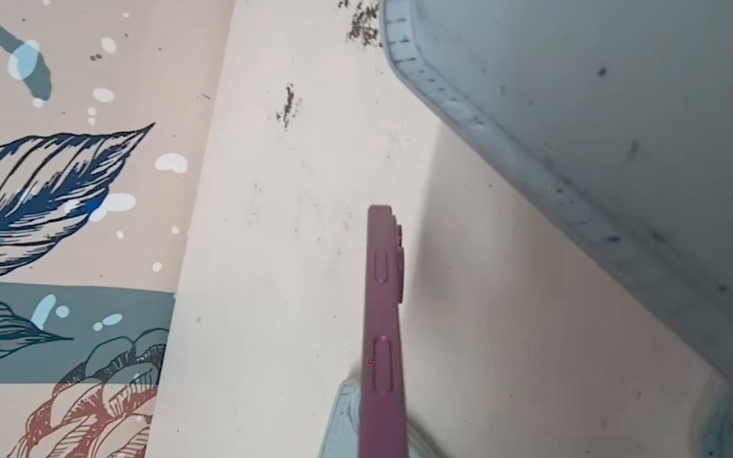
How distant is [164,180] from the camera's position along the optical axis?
0.524 m

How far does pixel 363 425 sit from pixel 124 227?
0.475 metres

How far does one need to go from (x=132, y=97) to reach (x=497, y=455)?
1.365ft

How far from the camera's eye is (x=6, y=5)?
0.437 m

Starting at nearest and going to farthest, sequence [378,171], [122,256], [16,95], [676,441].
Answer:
[676,441] → [378,171] → [16,95] → [122,256]

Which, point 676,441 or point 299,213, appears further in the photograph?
point 299,213

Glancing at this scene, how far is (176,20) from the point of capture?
50.0 cm

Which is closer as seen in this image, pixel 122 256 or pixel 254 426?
pixel 254 426

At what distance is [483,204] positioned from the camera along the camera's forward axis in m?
0.245

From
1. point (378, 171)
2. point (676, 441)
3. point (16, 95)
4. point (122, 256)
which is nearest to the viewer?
point (676, 441)

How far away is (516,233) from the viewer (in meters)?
0.228

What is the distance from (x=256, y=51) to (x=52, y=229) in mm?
224

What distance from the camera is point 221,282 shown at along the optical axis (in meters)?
0.457

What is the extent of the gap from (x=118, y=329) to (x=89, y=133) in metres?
0.168

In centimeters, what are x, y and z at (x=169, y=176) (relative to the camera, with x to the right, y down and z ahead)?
(-17.8, -4.5, 52.5)

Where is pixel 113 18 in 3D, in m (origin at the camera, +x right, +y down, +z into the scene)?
(-0.207, -0.162, 0.476)

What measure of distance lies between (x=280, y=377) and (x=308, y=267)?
0.070 m

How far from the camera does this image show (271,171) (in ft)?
1.340

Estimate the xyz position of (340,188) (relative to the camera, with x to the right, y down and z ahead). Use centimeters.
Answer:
(-1.5, -2.2, 33.5)

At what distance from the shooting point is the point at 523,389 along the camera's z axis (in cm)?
21.8

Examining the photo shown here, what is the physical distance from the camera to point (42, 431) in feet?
1.706

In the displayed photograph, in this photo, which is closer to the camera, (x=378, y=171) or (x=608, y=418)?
(x=608, y=418)

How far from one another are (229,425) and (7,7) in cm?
33.6
